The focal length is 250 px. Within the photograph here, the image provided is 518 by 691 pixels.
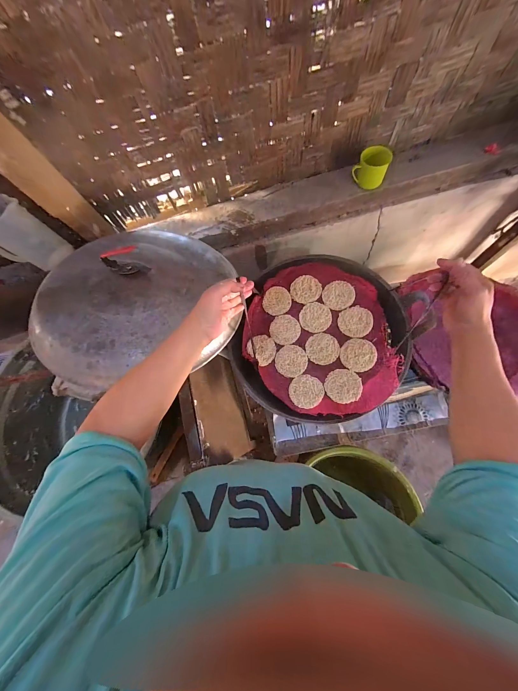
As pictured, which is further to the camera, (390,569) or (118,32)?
(118,32)

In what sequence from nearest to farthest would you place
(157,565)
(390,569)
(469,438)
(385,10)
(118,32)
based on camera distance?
(157,565)
(390,569)
(469,438)
(118,32)
(385,10)

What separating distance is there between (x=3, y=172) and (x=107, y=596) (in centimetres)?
68.0

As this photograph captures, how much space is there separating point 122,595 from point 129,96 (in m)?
0.744

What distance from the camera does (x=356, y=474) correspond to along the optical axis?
1.081m

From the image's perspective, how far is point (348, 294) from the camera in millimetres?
638

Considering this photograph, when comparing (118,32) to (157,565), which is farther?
(118,32)

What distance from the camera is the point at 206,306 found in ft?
1.182

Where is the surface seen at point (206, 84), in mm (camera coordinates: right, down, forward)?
(-106, -528, 498)

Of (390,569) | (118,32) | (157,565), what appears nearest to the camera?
(157,565)

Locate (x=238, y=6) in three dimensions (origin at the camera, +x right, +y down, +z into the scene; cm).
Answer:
(-3.4, -56.6, 41.1)

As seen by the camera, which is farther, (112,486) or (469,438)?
(469,438)

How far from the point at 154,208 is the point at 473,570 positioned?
91.4 cm

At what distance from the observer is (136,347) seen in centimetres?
45.1

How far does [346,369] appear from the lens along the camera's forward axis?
0.591 metres

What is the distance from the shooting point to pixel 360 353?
0.589 m

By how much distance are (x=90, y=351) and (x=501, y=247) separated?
1393mm

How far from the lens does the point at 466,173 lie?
2.279ft

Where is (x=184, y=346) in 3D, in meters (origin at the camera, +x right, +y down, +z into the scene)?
(-0.108, 0.002, 0.356)

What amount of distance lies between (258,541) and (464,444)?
315mm

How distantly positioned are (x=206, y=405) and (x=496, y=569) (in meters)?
0.449

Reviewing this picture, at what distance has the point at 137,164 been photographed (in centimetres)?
59.8

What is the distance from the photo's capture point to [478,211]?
849 mm
